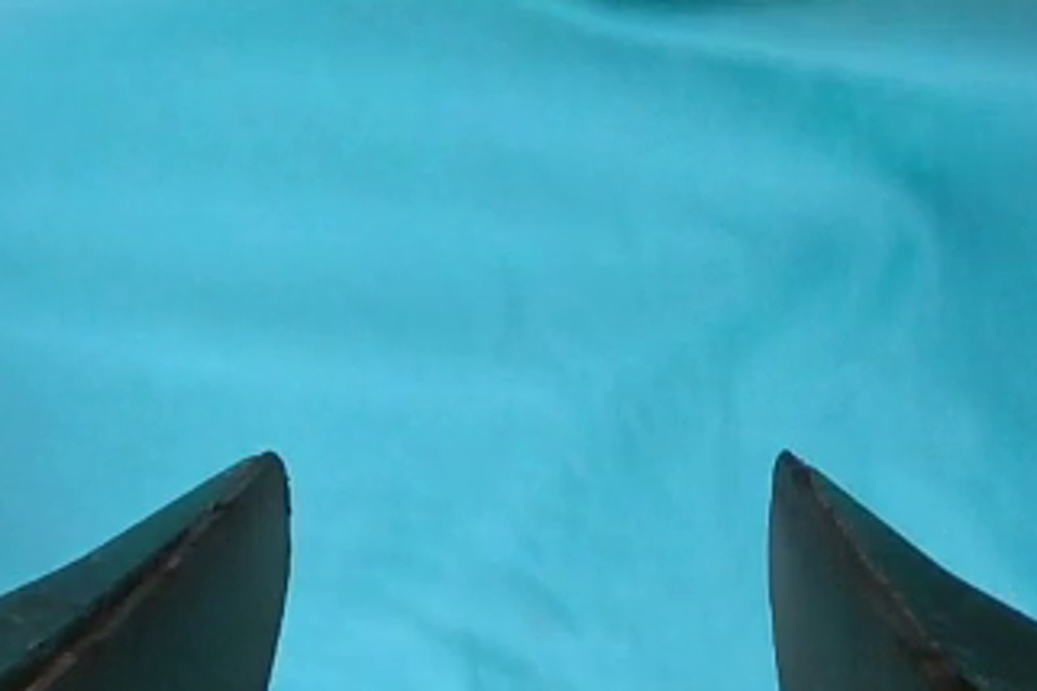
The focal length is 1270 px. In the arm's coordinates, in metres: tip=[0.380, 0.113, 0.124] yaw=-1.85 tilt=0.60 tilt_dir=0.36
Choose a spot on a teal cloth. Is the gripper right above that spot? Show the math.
Teal cloth: at (20, 137)
Where the gripper would land: (766, 217)
Gap right in the picture ≈ -0.183 m
Gap up in the picture ≈ -0.001 m
Picture right, in the arm's axes = (cos(yaw), sin(yaw)) = (cos(-1.85), sin(-1.85)) = (-0.276, -0.961)
Picture up, in the arm's axes = (-sin(yaw), cos(yaw)) = (0.961, -0.276)
Move = gap right * picture right + gap up * picture up = -0.183 * (-0.276, -0.961) + (-0.001) * (0.961, -0.276) = (0.050, 0.176) m
Goal = tip + move = (0.380, 0.113) + (0.050, 0.176) = (0.430, 0.289) m
Distance to move = sqrt(0.050^2 + 0.176^2) = 0.183 m
Lined up (within 0.02 m)? 0.183 >= 0.02, so no
